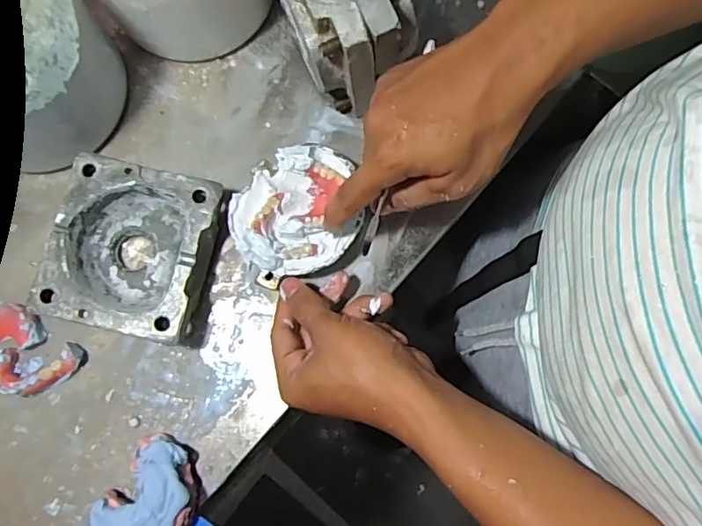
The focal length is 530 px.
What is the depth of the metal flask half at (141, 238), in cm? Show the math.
Opposite edges: (51, 230), (215, 268)
Physical span: about 13.2 cm
Span in pixels = sqrt((215 - 51)^2 + (268 - 230)^2) = 168 px
Distance = focal length * physical span / span in pixels = 530 * 13.2 / 168 = 41.6 cm
